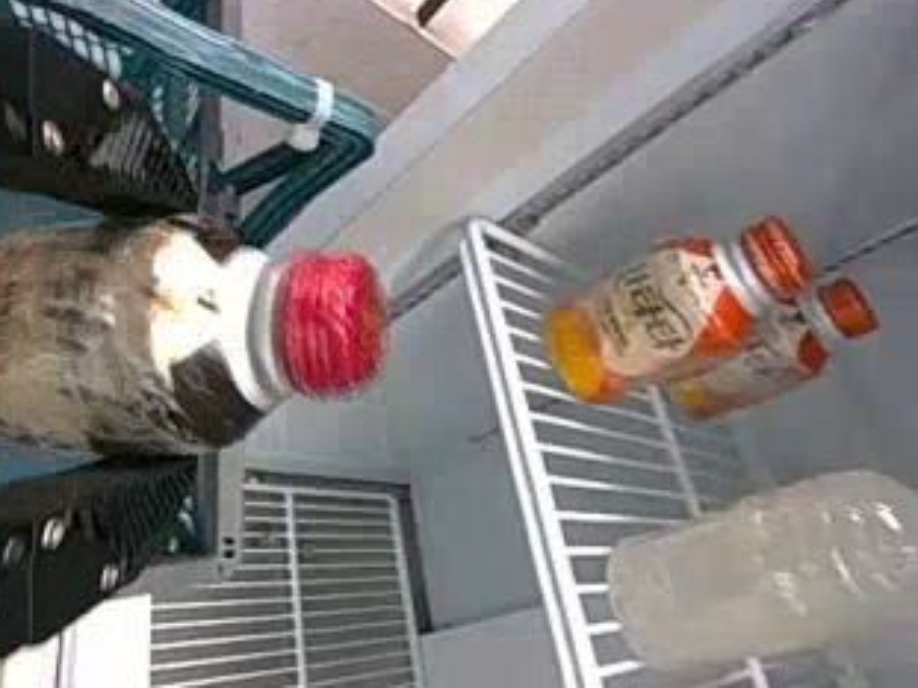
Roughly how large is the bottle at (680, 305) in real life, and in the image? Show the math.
Real size: about 13.0 cm
Endpoints: (556, 368), (802, 245)
Size in pixels = sqrt((802 - 556)^2 + (368 - 245)^2) = 275 px
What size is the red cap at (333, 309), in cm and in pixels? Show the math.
Real size: about 3.7 cm
Endpoints: (333, 255), (333, 394)
Size in pixels = 394 - 255 = 139 px
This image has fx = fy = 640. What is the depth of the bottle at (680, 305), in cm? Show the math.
Distance from the camera = focal length * real size / size in pixels = 640 * 13.0 / 275 = 30.3 cm
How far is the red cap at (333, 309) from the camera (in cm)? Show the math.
Distance from the camera = focal length * real size / size in pixels = 640 * 3.7 / 139 = 17.0 cm
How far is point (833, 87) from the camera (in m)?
0.343
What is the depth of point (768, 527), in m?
0.259
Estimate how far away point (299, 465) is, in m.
0.746
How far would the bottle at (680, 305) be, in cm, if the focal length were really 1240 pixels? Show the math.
Distance from the camera = focal length * real size / size in pixels = 1240 * 13.0 / 275 = 58.6 cm
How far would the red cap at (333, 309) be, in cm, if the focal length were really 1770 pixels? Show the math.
Distance from the camera = focal length * real size / size in pixels = 1770 * 3.7 / 139 = 47.1 cm
